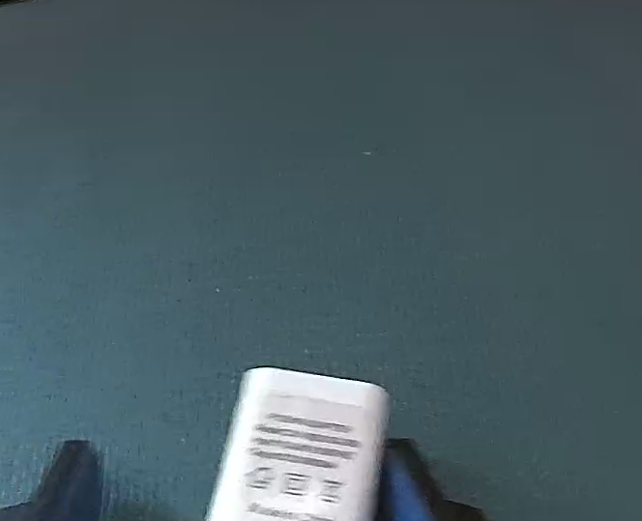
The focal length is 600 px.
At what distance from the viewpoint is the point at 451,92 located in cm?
22.9

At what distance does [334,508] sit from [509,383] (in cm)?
6.5

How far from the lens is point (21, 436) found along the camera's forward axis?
12.6 cm

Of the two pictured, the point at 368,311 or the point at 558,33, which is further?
the point at 558,33

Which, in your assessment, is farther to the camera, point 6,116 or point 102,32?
point 102,32

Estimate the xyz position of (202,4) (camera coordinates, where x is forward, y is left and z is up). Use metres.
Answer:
(0.282, 0.057, 0.132)

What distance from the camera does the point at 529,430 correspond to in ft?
0.438

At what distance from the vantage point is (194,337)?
148 mm

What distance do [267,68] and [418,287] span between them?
0.408 feet

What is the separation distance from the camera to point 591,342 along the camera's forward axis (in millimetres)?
151

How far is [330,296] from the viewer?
0.159 m

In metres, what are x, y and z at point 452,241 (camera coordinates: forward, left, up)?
(0.174, -0.039, 0.006)

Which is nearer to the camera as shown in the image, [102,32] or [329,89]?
[329,89]

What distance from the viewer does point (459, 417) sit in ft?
0.445

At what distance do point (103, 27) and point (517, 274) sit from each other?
22.6 cm

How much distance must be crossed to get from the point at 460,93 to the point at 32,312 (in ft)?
0.580

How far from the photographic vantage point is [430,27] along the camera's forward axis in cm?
26.9

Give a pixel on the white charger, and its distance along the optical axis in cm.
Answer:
(293, 502), 9.8 cm
